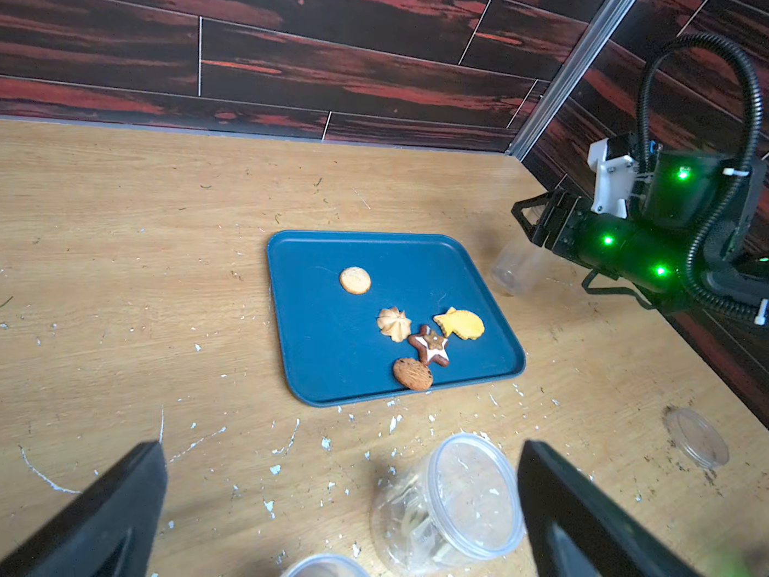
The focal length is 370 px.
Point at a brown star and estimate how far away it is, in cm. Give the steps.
Pixel: (429, 342)
Edge pixels: (411, 335), (448, 359)
Apparent size = √((448 - 411)² + (359 - 335)²) = 44 px
Physical size ≈ 4.8 cm
Depth = focal length · physical size / apparent size = 370 · 4.8 / 44 = 40.4 cm
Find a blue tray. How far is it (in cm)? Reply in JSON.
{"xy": [338, 354], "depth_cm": 39.6}
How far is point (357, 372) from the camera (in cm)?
38.9
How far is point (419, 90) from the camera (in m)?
0.69
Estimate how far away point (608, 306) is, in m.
0.59
